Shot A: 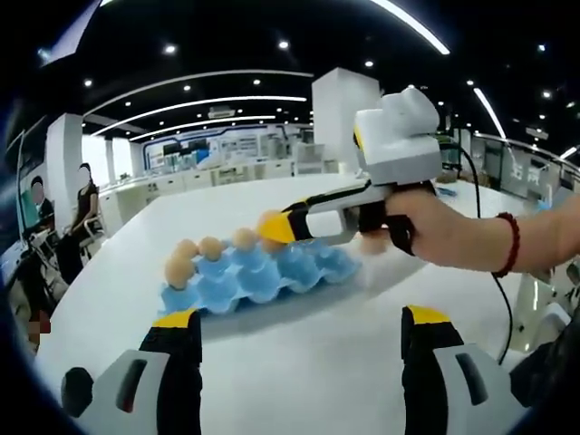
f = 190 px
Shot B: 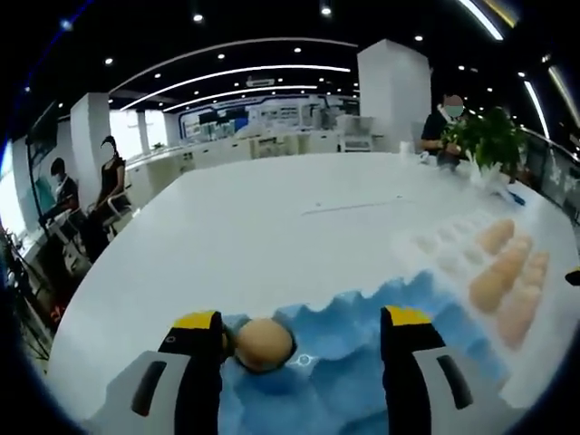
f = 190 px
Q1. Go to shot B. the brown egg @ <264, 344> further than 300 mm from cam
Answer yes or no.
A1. No.

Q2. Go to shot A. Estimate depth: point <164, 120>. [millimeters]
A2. 4657

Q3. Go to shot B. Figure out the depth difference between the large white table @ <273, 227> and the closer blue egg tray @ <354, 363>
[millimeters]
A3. 225

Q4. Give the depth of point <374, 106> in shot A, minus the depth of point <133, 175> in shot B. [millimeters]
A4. 1140

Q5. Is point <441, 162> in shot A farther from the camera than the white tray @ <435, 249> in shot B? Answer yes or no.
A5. No.

